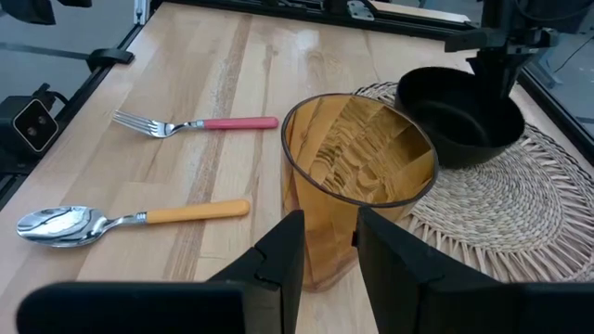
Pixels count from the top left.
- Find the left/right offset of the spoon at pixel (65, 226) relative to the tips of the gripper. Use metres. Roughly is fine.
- From here, 0.21 metres to the left.
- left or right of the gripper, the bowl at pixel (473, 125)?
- Looks like right.
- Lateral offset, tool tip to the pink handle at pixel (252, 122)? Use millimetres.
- Approximately 70 millimetres to the left.
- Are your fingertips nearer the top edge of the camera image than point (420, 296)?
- Yes.
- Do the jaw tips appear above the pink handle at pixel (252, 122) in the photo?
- No.
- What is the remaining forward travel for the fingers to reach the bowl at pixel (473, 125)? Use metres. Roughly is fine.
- Still 0.33 metres.
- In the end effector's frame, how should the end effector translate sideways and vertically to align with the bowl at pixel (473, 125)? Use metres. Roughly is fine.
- Move the gripper 0.24 metres to the right and 0.04 metres down.
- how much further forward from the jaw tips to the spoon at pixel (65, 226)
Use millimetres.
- 121 millimetres.
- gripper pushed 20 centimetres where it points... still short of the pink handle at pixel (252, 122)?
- Yes.
